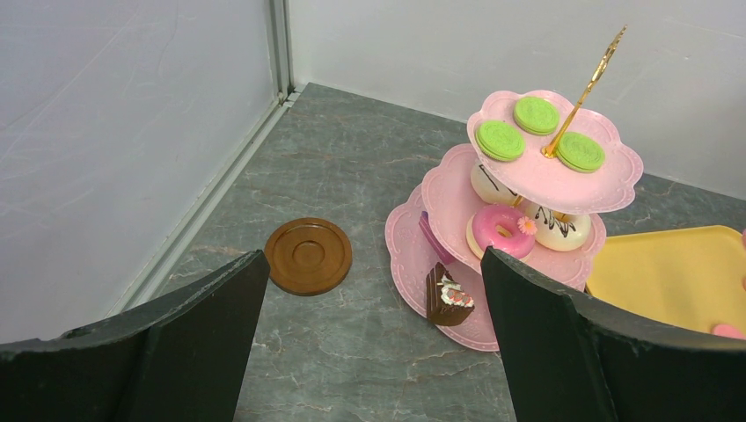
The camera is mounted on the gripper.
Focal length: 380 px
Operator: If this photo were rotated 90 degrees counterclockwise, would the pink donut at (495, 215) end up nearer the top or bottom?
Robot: top
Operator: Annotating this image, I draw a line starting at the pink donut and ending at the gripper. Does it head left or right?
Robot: left
